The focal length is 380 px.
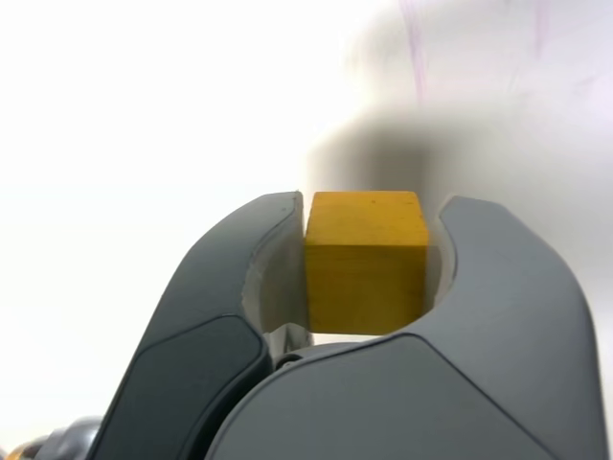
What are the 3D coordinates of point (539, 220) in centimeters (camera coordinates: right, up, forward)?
(15.1, 0.6, 23.7)

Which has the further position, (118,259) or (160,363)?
(118,259)

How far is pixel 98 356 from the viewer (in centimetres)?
35.3

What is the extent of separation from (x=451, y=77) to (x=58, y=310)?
35.6 centimetres

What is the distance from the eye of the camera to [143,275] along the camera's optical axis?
11.66 inches

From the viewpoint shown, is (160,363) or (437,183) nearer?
(160,363)

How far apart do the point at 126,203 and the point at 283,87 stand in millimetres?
139

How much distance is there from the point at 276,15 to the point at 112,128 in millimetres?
125

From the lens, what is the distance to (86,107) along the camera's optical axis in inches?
9.11

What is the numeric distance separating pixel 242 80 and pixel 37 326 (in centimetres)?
29.9

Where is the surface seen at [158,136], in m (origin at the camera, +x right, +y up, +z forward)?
(-0.092, 0.060, 0.236)

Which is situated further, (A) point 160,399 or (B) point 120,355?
(B) point 120,355

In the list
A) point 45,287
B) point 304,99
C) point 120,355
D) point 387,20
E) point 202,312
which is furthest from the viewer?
point 120,355

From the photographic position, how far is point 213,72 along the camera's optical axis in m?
0.21

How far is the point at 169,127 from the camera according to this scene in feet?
0.76

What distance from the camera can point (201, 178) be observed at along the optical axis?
24.8 centimetres

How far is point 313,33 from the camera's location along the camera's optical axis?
0.20 m

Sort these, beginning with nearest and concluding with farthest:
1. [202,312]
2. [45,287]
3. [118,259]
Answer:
[202,312]
[118,259]
[45,287]

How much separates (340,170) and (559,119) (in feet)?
0.41

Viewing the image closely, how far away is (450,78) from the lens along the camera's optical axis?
0.20m

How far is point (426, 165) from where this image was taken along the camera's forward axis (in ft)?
0.74

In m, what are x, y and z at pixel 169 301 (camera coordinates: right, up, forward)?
(-0.029, -0.015, 0.080)

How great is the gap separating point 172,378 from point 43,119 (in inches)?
9.68
